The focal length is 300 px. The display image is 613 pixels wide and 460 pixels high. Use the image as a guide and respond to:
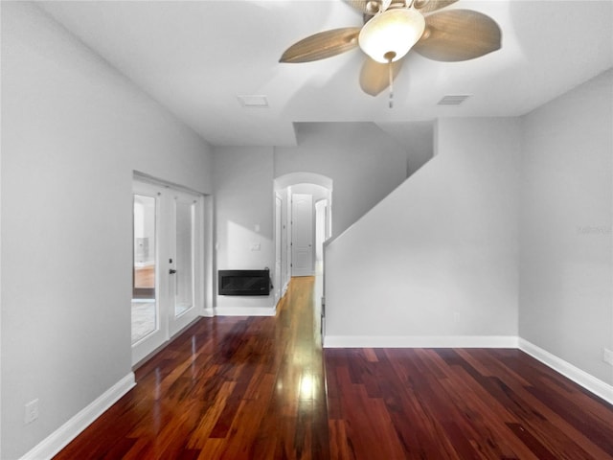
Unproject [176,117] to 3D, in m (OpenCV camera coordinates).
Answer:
(-1.58, -1.37, 3.63)

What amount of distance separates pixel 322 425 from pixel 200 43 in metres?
2.94

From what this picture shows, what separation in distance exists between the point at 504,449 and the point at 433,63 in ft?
9.51

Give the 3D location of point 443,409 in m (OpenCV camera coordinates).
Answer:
(1.11, 1.45, 2.41)

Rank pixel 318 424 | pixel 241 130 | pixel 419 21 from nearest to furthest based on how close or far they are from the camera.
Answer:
pixel 419 21 < pixel 318 424 < pixel 241 130

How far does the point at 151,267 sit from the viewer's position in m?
3.51

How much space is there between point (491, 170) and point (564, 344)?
2.03m

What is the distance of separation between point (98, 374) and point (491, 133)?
15.6 ft

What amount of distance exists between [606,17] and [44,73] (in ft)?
11.8

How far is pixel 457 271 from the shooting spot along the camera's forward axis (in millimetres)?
3688

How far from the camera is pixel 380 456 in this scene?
6.28ft

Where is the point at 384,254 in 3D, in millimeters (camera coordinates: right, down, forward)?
(973, 304, 3715)

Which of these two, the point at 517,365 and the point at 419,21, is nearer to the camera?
the point at 419,21

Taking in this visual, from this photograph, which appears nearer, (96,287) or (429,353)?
(96,287)

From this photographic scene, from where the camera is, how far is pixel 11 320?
167 cm

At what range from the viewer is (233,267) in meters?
5.06

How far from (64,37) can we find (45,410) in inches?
96.3

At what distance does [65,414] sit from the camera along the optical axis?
6.70 feet

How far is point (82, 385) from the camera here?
219 cm

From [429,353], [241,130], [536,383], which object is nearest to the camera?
[536,383]

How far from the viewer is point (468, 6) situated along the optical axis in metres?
1.78

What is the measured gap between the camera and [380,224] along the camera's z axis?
12.2 ft
